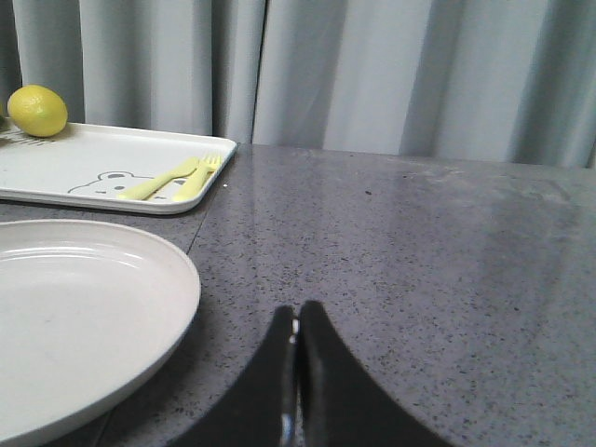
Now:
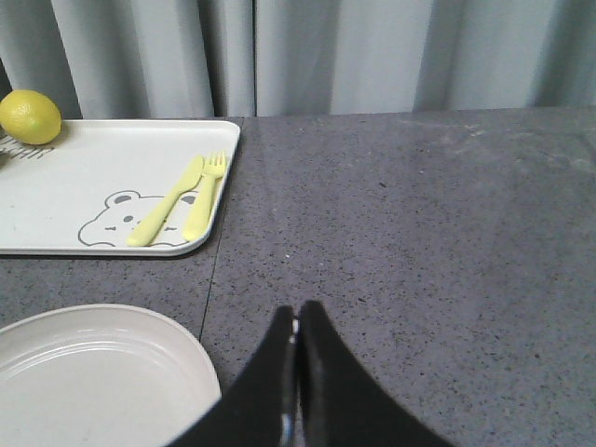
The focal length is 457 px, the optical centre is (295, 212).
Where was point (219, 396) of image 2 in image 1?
[197, 287]
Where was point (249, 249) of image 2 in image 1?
[236, 218]
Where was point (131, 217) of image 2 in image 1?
[122, 187]
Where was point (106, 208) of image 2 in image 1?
[99, 179]
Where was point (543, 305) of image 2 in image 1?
[521, 278]
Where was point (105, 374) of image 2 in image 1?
[77, 283]
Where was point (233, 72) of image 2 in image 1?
[235, 99]
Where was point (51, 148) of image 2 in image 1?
[52, 141]
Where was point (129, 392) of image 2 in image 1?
[100, 297]
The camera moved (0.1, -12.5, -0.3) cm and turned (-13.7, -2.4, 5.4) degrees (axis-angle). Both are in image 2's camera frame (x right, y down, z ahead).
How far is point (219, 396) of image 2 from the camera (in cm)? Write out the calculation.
Same point in image 1: (197, 287)
Lens distortion: small
With the camera's turn undone = (197, 287) rotated by (13.7, 2.4, -5.4) degrees = (220, 185)
Disparity in y = 185 - 396 = -211 px
Pixels from centre = 185 - 212 = -27 px
Depth = (focal length * move down - pixels from centre * move ahead) / disparity = (457 * (-12.5) - (-27) * (-0.3)) / (-211) = (-5712.5 - 8.1) / (-211) = -5720.6 / (-211) = 27.1 cm
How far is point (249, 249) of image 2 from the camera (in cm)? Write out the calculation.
Same point in image 1: (236, 218)
Lens distortion: small
With the camera's turn undone = (236, 218) rotated by (13.7, 2.4, -5.4) degrees = (250, 112)
Disparity in y = 112 - 249 = -137 px
Pixels from centre = 112 - 212 = -100 px
Depth = (focal length * move down - pixels from centre * move ahead) / disparity = (457 * (-12.5) - (-100) * (-0.3)) / (-137) = (-5712.5 - 30) / (-137) = -5742.5 / (-137) = 41.9 cm
